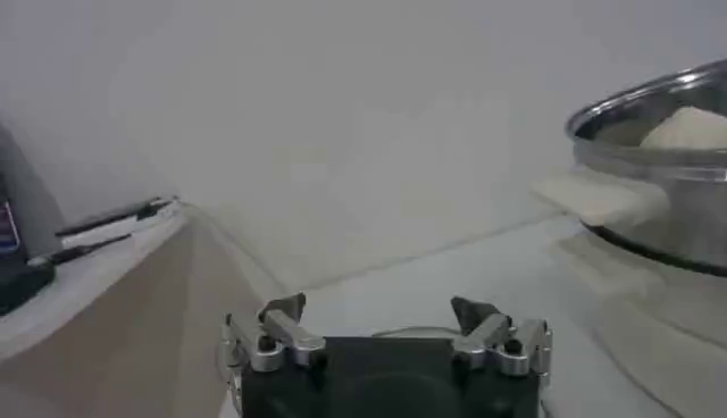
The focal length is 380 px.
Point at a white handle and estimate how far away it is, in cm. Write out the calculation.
Location: (607, 199)
Endpoints: (536, 184), (658, 213)
Size in the image = √((658 − 536)² + (213 − 184)²) = 125 px
Real size ≈ 8.3 cm
Depth = focal length × real size ÷ size in the image = 380 × 8.3 ÷ 125 = 25.2 cm
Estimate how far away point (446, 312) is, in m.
0.494
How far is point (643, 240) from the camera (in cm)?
24.3
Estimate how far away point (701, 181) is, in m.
0.200
